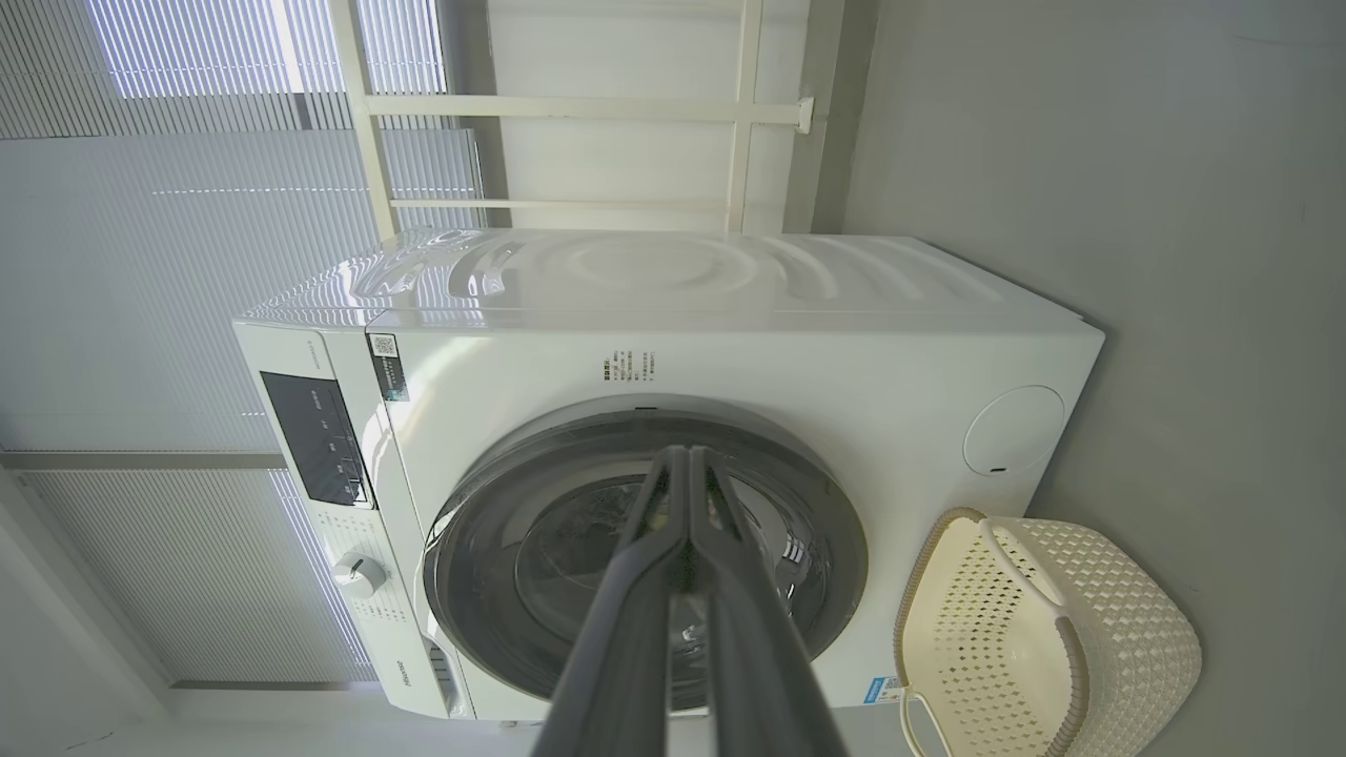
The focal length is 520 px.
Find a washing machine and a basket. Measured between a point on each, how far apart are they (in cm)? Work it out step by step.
Washing machine: at (488, 364), depth ≈ 42.9 cm
Basket: at (1067, 616), depth ≈ 36.2 cm
Difference in the image plane ≈ 47.6 cm
Depth difference = 42.9 - 36.2 = 6.7 cm
Total distance = √(difference in the image plane² + depth difference²) = √(47.6² + 6.7²) = 48.1 cm
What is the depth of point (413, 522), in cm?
50.6
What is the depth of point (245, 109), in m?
1.085
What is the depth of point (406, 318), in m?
0.434
